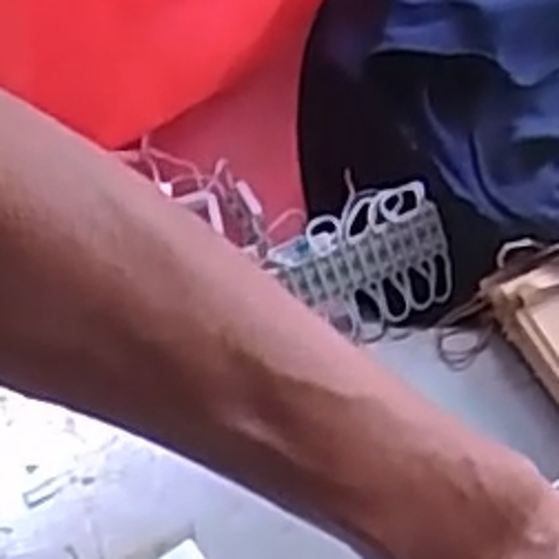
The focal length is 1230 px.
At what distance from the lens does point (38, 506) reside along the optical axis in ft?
1.89

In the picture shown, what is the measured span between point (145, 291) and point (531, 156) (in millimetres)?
304

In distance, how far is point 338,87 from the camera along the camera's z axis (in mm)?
616

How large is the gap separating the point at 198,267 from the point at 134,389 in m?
0.04

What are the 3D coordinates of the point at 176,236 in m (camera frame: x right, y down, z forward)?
(-0.028, -0.011, 0.341)

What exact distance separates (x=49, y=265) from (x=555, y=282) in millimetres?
306

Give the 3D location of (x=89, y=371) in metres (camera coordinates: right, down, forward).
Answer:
(-0.051, 0.025, 0.339)

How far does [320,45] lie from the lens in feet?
2.10

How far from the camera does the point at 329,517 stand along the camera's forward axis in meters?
0.36

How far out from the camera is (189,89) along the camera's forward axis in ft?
2.09

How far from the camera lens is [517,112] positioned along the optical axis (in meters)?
0.60

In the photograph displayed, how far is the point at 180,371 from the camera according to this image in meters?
0.34

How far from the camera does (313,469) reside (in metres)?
0.35

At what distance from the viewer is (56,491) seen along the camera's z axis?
580 millimetres

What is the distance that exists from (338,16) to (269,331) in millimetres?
332

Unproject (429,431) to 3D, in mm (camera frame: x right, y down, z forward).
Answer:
(45, 46, 367)

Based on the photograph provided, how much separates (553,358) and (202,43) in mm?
224

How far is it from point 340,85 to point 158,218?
29.1cm
